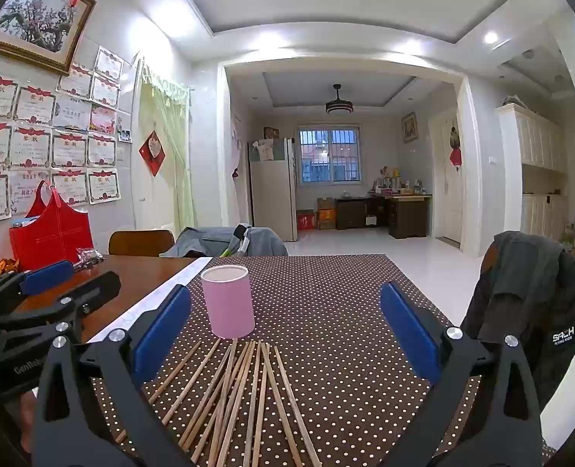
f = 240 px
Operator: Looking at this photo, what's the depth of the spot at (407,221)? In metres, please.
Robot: 3.592 m.
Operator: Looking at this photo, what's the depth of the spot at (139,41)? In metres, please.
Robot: 1.105 m.
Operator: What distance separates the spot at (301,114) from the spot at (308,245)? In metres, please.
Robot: 2.831 m.
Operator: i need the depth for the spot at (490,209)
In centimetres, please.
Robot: 225.1 cm.
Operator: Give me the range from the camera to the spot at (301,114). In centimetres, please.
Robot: 457.8 cm.
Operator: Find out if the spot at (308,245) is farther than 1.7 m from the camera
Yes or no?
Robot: Yes.
